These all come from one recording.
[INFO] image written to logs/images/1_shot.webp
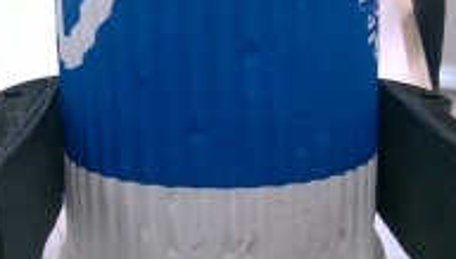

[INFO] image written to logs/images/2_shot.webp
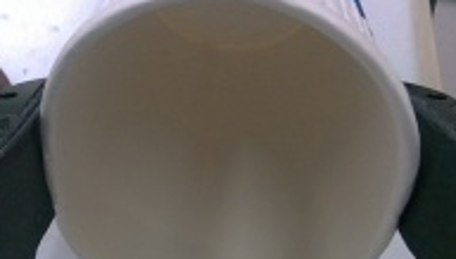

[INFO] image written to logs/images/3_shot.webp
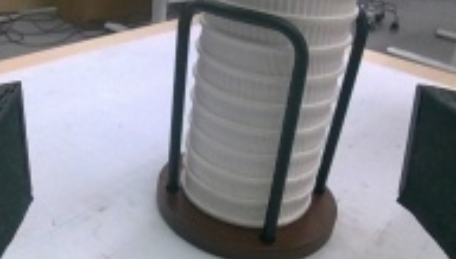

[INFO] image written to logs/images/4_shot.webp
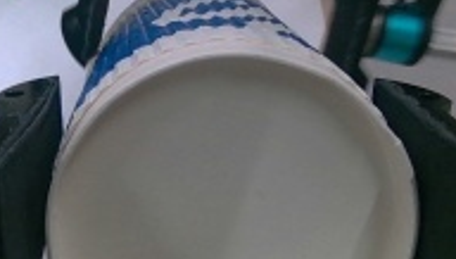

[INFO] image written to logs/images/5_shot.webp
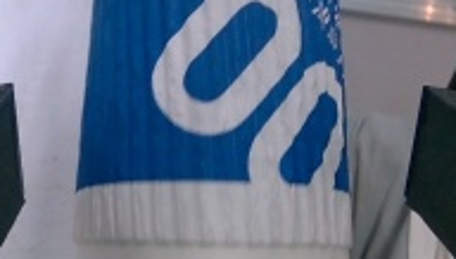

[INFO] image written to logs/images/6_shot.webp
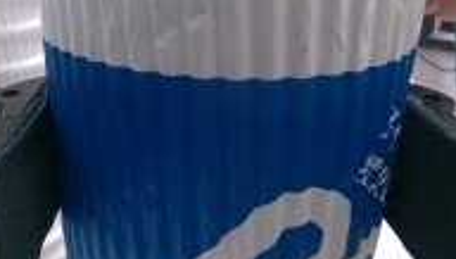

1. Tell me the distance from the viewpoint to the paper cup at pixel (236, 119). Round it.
0.07 metres from the camera.
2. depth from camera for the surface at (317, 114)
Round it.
The camera is 0.07 metres from the surface at (317, 114).
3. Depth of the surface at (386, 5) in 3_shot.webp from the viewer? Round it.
Depth: 3.69 metres.
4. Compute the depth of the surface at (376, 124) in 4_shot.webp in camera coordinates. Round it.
Approximately 0.08 metres.
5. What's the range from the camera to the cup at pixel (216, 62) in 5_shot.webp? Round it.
Around 0.09 metres.
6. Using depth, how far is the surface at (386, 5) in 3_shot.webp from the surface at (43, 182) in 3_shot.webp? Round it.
It comes to 3.70 metres.
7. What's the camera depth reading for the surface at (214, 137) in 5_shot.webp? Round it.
0.08 metres, roughly.
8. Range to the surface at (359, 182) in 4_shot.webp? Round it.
Around 0.08 metres.
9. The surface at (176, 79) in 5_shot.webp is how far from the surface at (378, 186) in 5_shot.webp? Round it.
roughly 0.29 metres
